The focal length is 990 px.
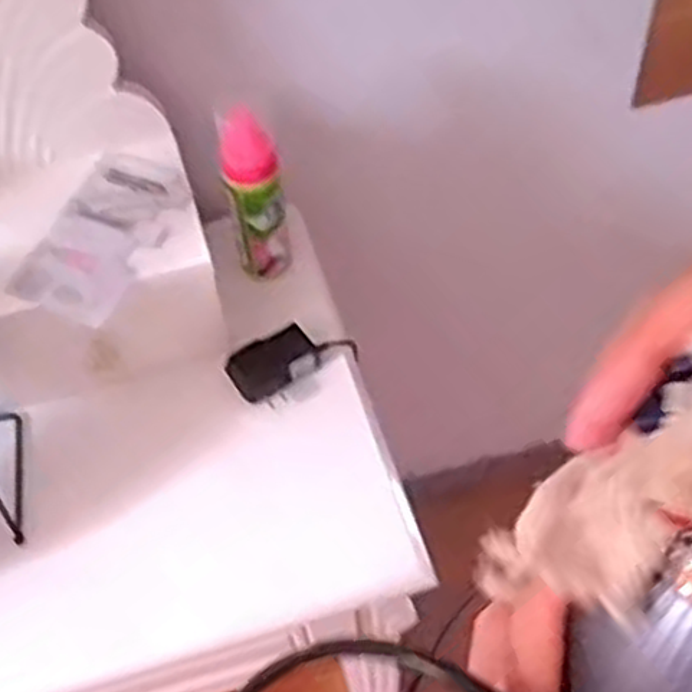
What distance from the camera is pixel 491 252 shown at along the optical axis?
97.0 centimetres

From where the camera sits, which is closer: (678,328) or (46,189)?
(678,328)

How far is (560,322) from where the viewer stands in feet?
3.312

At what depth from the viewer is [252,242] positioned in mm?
785

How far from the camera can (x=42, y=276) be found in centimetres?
68.8

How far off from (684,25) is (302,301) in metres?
1.131

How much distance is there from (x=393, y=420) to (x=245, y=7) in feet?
1.390

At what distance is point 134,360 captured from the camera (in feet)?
2.457

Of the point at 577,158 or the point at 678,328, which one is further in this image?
the point at 577,158

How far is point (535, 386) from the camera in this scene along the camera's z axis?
1.022m

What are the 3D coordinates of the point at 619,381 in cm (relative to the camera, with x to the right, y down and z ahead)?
(7.5, 1.0, 27.1)

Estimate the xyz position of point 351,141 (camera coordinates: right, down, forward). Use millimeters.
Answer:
(5, -177, 872)

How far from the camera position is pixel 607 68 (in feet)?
2.860

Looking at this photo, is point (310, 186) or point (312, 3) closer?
point (312, 3)

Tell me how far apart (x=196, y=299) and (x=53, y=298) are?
4.02 inches

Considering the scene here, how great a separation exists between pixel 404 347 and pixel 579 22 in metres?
0.334

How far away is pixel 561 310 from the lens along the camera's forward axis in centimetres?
100.5

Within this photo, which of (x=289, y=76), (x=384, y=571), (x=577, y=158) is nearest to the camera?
(x=384, y=571)

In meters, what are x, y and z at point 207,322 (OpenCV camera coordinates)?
(-0.104, -0.017, 0.744)

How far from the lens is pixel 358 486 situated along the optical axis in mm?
729

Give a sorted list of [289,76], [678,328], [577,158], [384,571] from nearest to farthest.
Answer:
1. [678,328]
2. [384,571]
3. [289,76]
4. [577,158]

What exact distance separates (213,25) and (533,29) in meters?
0.269

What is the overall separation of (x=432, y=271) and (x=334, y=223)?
117mm
